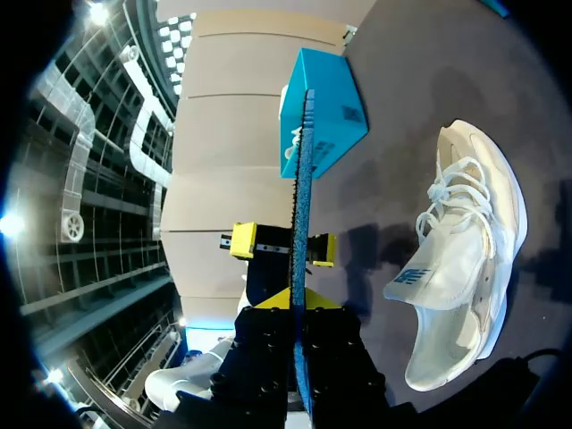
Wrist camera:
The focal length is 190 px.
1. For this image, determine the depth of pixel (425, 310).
about 145 millimetres
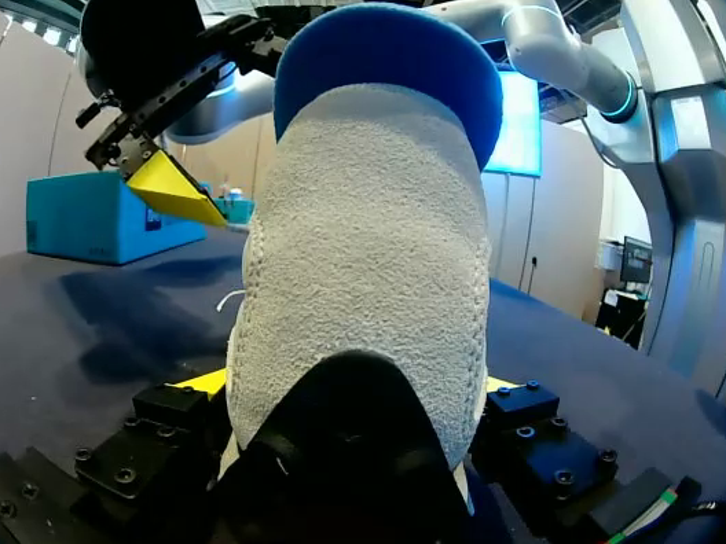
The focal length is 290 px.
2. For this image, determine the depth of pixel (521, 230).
about 2168 millimetres
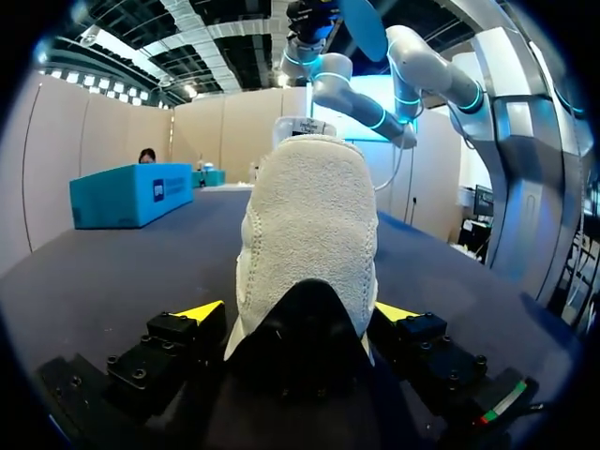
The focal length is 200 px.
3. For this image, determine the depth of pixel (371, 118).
about 536 millimetres
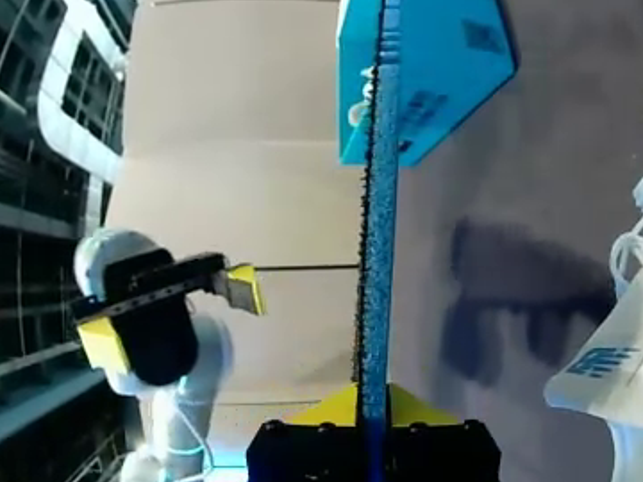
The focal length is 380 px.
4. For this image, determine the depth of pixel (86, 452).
about 5189 millimetres
